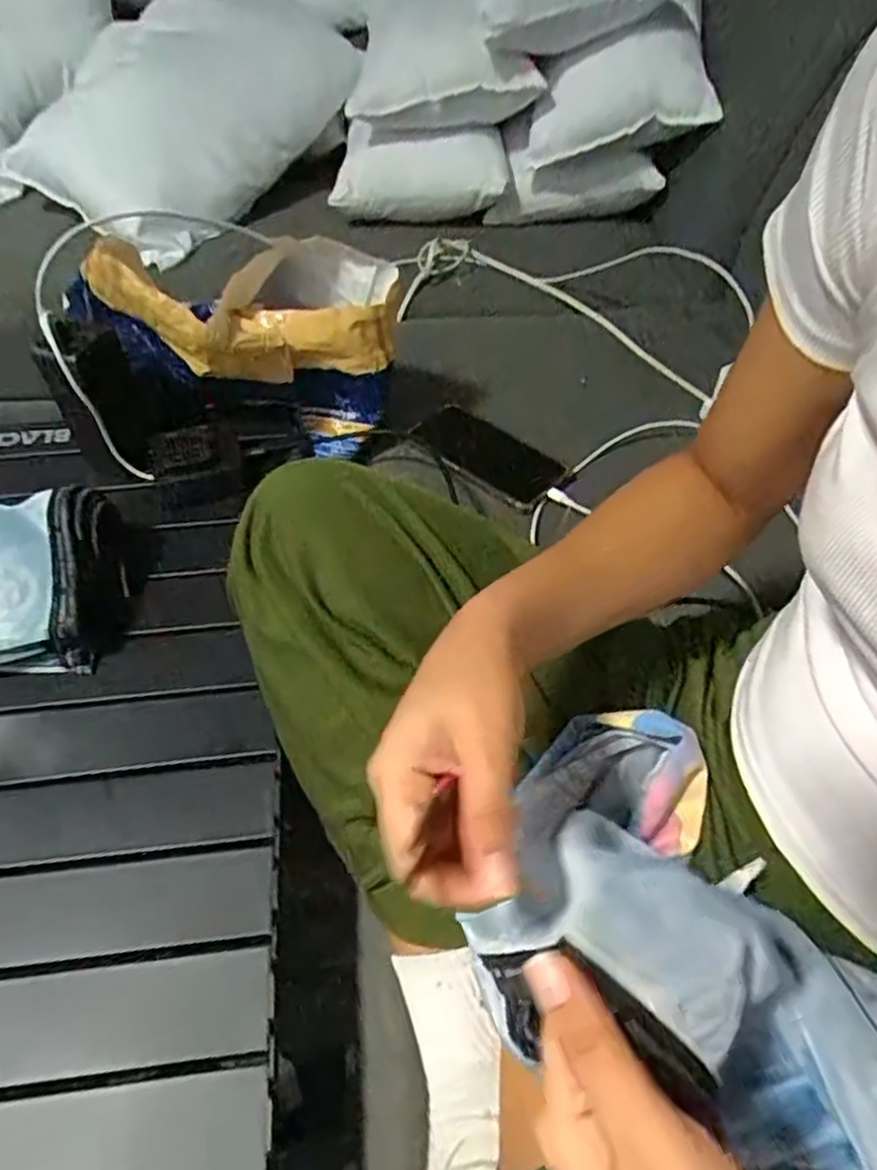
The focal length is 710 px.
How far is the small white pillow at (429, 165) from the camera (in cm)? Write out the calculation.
Endpoints: (339, 169), (509, 178)
Actual size ~ 25.1 cm
Apparent size = sqrt((509 - 339)**2 + (178 - 169)**2) = 170 px
Distance = focal length * actual size / apparent size = 710 * 25.1 / 170 = 104.8 cm
